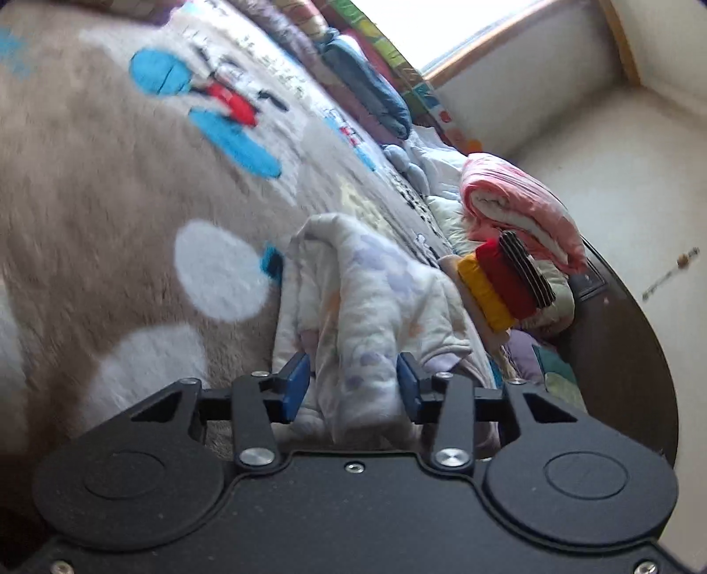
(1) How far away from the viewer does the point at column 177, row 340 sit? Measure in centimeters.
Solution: Roughly 13.4cm.
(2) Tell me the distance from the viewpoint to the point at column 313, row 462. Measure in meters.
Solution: About 0.060m.
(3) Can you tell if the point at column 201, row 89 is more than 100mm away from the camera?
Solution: yes
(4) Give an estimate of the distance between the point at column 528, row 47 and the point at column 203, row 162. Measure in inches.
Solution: Around 84.9in.
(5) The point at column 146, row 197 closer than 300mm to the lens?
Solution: yes
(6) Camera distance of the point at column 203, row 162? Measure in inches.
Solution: 8.5in or so.
